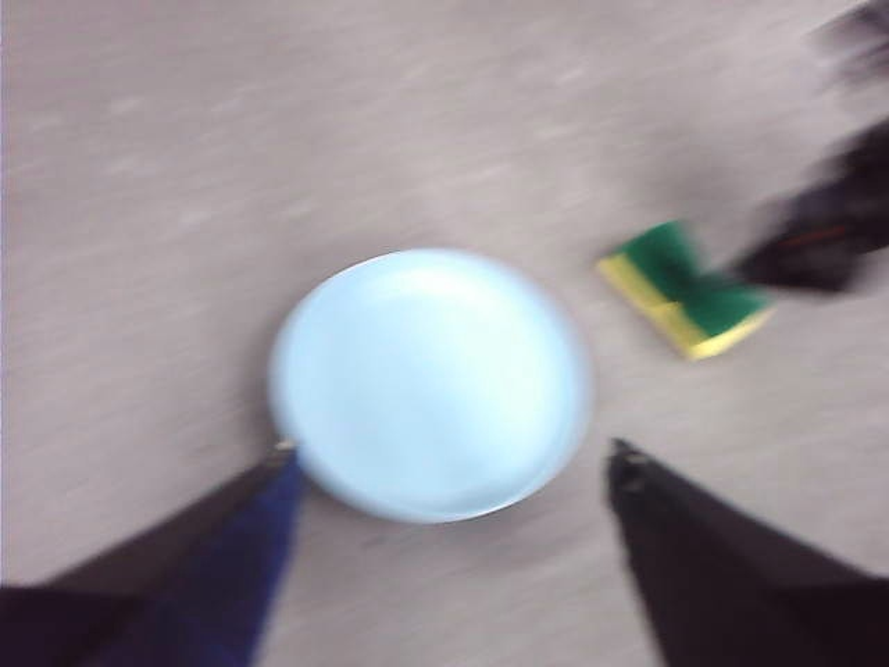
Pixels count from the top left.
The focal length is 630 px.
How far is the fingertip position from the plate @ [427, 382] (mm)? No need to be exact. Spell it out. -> Three hundred three millimetres.
